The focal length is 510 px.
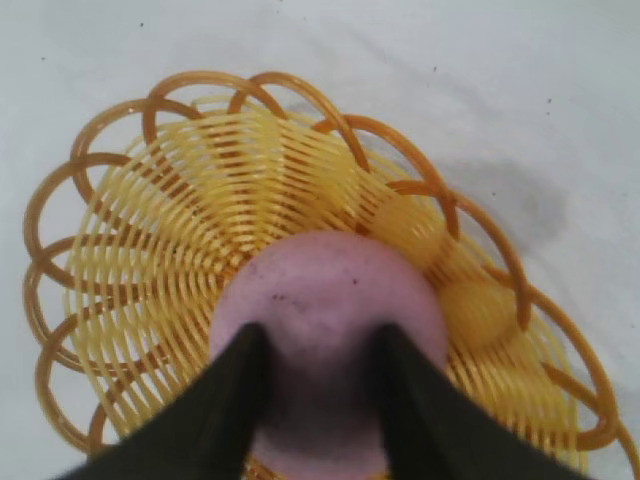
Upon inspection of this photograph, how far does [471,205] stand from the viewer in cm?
14.8

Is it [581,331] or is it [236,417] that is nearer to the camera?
[236,417]

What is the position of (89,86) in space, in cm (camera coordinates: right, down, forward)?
(-8.1, -5.0, 18.0)

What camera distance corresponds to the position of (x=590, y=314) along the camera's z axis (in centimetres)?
14.0

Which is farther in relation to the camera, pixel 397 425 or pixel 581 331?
pixel 581 331

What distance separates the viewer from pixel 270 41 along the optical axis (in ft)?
0.545

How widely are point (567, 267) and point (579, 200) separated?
0.019 m

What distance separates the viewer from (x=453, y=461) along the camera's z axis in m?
0.064

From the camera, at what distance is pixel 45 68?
0.184 meters

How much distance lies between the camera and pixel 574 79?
144mm

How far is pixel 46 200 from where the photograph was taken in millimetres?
183

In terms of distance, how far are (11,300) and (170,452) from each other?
147 millimetres

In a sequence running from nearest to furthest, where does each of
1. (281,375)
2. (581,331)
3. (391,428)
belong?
(391,428) < (281,375) < (581,331)

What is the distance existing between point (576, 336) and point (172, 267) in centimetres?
11.7

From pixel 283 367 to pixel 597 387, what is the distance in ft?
0.289

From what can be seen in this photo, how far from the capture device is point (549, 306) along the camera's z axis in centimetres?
14.3

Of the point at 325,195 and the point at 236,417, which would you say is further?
the point at 325,195

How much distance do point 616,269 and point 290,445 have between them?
3.85 inches

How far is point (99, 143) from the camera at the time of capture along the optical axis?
7.03 inches

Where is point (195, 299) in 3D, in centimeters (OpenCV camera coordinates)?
(-3.8, 2.1, 15.4)

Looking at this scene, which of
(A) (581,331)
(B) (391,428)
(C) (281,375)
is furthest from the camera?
(A) (581,331)

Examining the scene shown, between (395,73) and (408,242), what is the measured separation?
53 millimetres

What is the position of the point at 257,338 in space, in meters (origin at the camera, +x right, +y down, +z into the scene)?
(-0.014, 0.023, 0.106)
